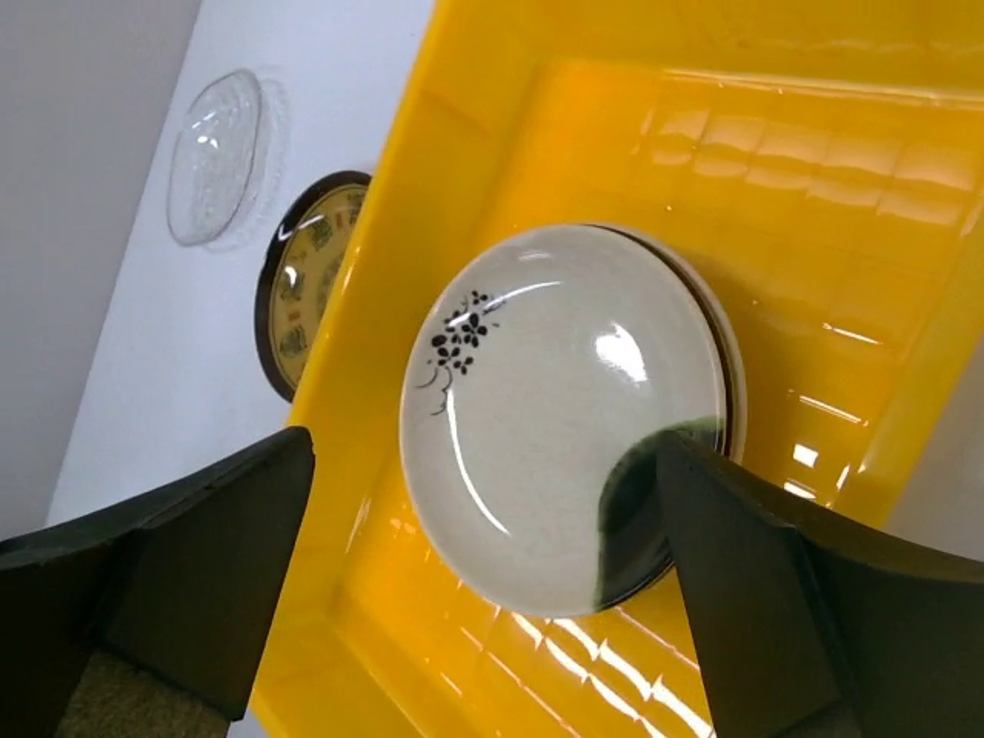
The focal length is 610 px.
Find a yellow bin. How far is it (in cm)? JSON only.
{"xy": [794, 142], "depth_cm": 23.0}
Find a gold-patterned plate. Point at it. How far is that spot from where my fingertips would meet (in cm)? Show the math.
Where the fingertips would meet: pixel (481, 442), depth ≈ 14.9 cm
Gold-patterned plate: pixel (305, 252), depth ≈ 41.6 cm
Ahead = object depth − fingertip depth = 41.6 − 14.9 = 26.7 cm
Right of the fingertips ≈ -13.3 cm
Down from the fingertips ≈ -9.6 cm
Straight-line distance = √(ahead² + right² + down²) = √(26.7² + (-13.3)² + (-9.6)²) = 31.3 cm
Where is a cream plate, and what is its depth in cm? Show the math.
Position in the image: (569, 346)
Edges: (464, 578), (659, 257)
Size in pixels = √((659 − 464)² + (578 − 257)²) = 376 px
Actual size ≈ 14.8 cm
Depth = focal length × actual size ÷ size in pixels = 610 × 14.8 ÷ 376 = 24.0 cm
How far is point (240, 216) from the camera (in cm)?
48.6
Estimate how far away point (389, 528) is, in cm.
33.5
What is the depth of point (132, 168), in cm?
60.4
